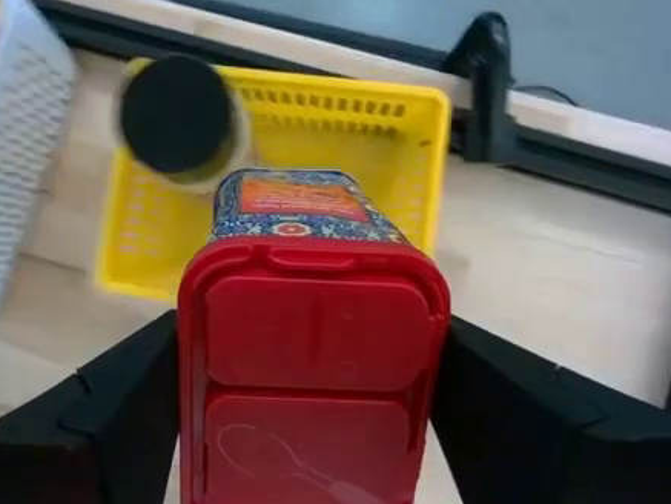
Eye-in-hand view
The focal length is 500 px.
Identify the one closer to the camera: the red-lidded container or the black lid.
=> the red-lidded container
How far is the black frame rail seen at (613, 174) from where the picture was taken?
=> 25.3 cm
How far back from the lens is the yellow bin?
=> 26.9 cm
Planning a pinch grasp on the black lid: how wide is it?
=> 3.9 cm
